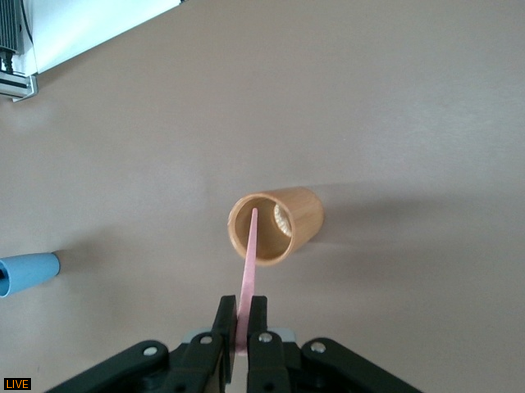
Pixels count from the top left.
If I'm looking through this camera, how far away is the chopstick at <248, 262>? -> 207 mm.
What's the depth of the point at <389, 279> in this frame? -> 414 mm.
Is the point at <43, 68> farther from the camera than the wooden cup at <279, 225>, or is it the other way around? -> The point at <43, 68>.
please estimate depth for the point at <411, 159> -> 391 mm.
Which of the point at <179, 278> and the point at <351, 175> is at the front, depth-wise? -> The point at <351, 175>.
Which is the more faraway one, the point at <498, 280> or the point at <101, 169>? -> The point at <101, 169>.
